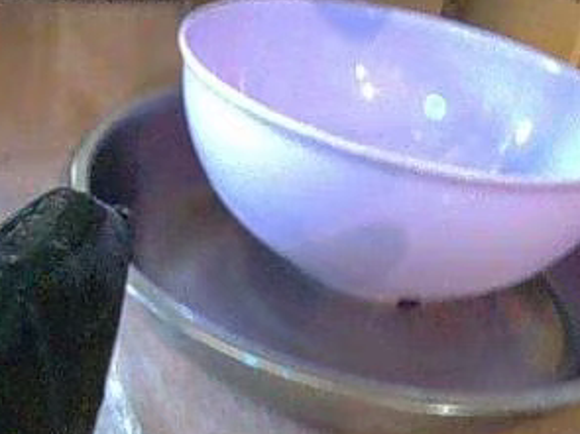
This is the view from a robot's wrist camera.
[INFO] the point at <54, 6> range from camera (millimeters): 431
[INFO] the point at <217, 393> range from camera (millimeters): 199
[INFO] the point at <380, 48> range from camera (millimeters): 290
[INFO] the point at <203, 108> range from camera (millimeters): 208
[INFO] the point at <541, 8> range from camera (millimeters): 398
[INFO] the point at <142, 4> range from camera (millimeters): 459
